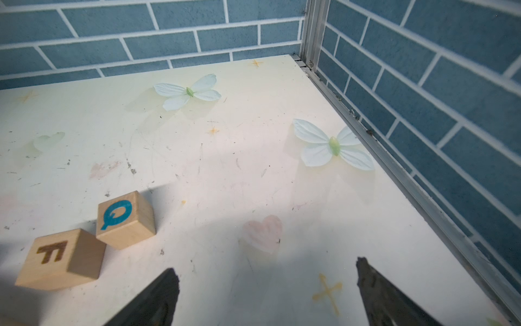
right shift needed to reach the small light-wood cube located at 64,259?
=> No
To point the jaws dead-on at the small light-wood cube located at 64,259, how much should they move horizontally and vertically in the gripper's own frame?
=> The in-plane displacement from the gripper axis to the small light-wood cube located at 64,259 amounts to 13.7 cm to the left and 2.0 cm down.
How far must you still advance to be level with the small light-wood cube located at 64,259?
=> The small light-wood cube located at 64,259 is 2.2 cm ahead.
